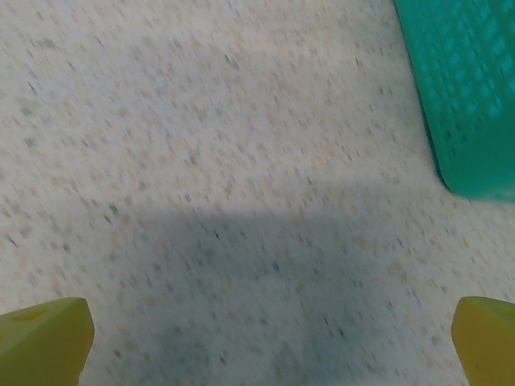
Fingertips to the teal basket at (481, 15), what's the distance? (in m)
approx. 0.164m
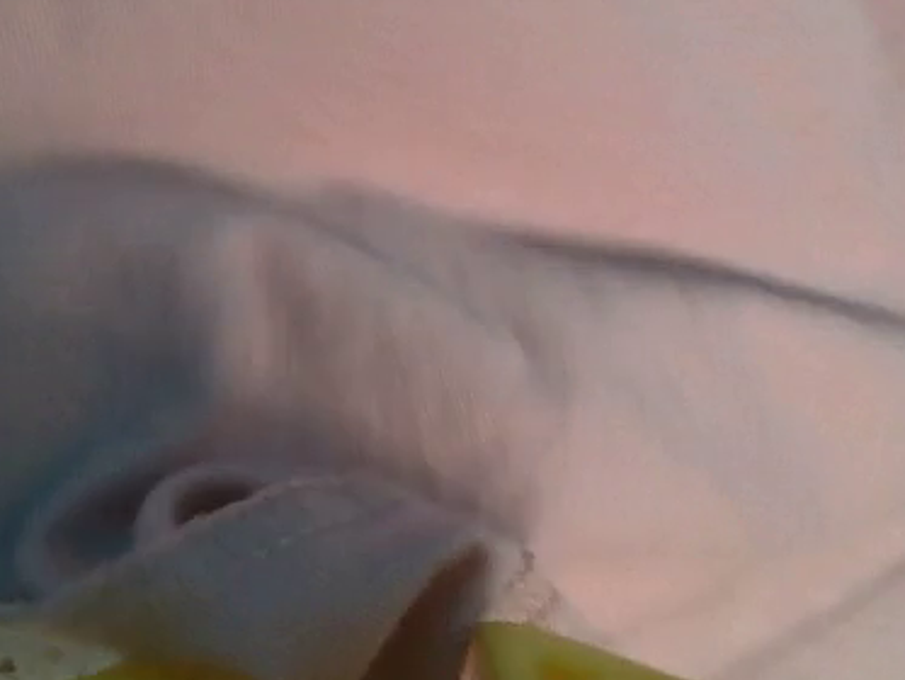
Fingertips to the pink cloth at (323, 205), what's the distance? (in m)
approx. 0.067m
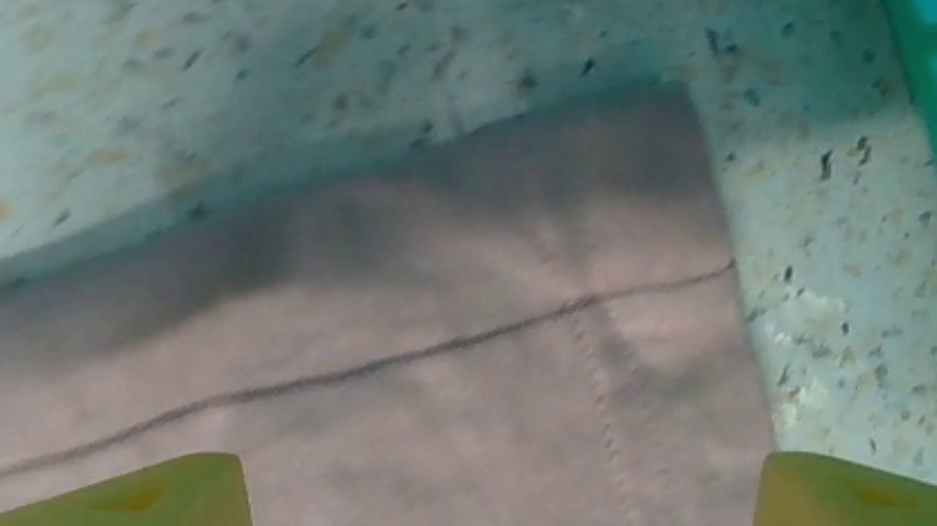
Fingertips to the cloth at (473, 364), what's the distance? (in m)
approx. 0.037m
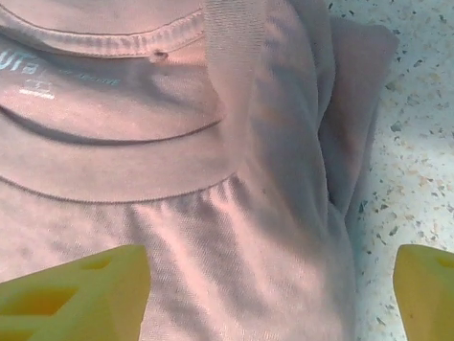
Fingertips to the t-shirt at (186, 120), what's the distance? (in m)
approx. 0.072m
